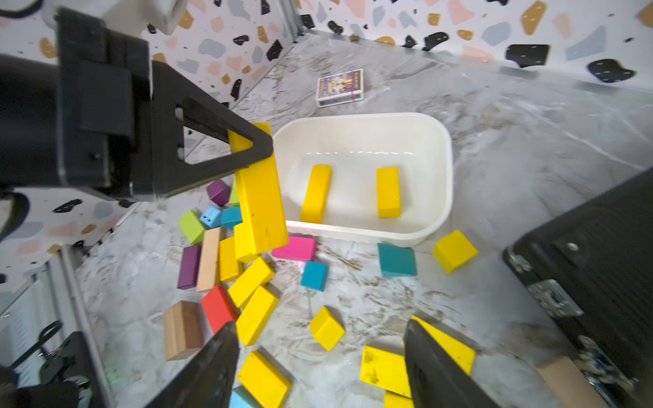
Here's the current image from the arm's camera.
Prompt: If the hand keeps moving straight where it points, how far until the fingertips are level with the black case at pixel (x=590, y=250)?
Response: Roughly 91 millimeters

Prompt: distance gripper fingertips→the small teal cube at pixel (x=314, y=278)?
Response: Roughly 199 millimeters

Prompt: how far left-right is the black case relative to the hand
Response: 219 millimeters right

Prompt: In the approach direction, what's the distance between the fingertips and the yellow bar at pixel (x=388, y=196)?
Response: Roughly 200 millimeters

